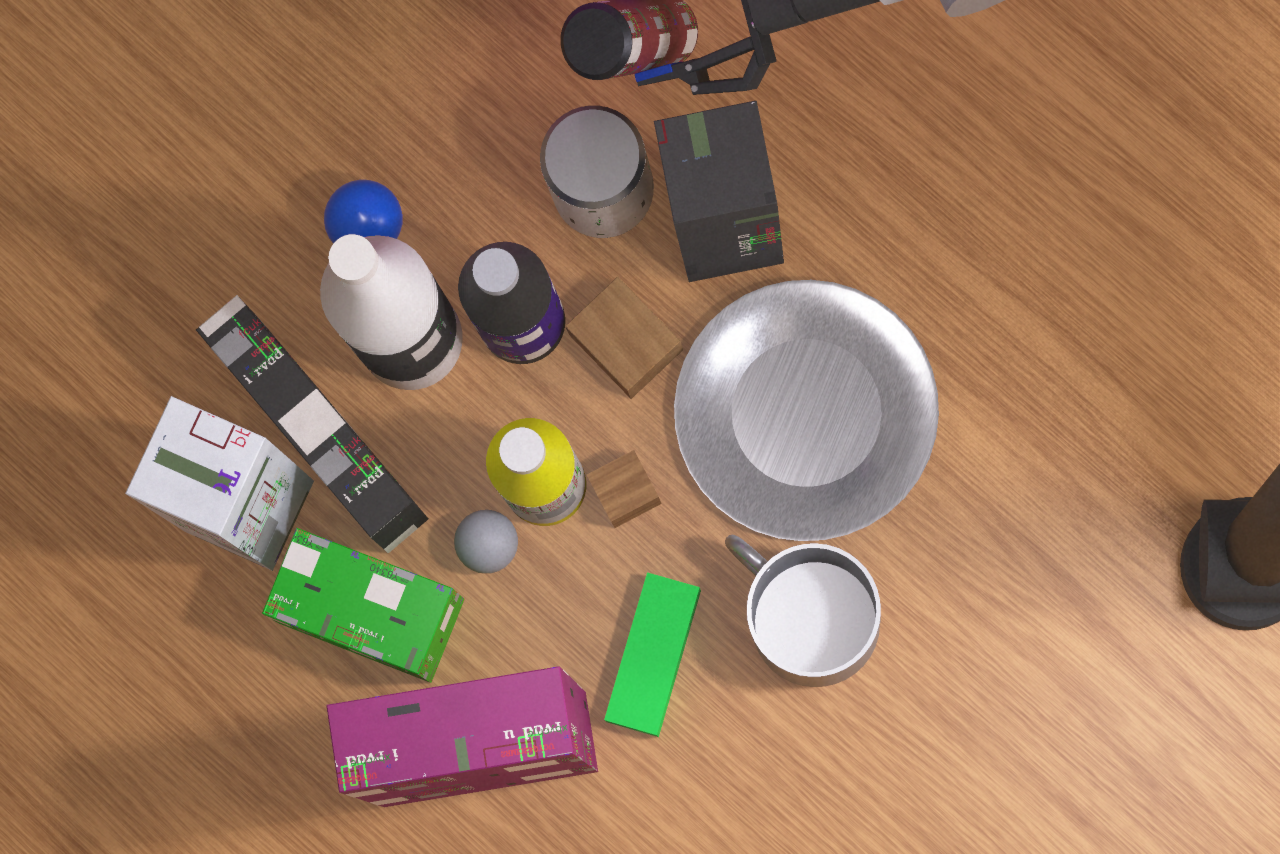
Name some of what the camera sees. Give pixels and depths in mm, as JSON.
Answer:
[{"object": "ball", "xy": [486, 541], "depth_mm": 2511}]

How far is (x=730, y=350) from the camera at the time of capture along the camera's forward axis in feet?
8.385

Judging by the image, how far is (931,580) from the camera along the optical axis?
2533 mm

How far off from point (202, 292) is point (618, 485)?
34.4 cm

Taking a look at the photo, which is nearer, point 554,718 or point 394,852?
point 554,718

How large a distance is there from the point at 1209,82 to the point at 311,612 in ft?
2.464

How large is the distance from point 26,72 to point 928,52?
0.666 m

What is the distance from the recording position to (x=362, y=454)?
2.474 m

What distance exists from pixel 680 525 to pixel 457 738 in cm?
30.8

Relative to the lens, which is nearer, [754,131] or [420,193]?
[754,131]

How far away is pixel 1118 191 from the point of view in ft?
8.420

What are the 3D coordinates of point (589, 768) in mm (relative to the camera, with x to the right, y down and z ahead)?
(-35, 238, 2474)

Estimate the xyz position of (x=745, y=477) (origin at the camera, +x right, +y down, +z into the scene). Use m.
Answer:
(0.075, 0.036, 2.544)

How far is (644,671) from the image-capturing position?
8.240 ft

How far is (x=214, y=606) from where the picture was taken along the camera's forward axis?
8.407 ft

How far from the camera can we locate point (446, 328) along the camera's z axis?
248.9 centimetres

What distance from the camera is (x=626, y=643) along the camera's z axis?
251.5cm

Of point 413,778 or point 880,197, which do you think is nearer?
point 413,778
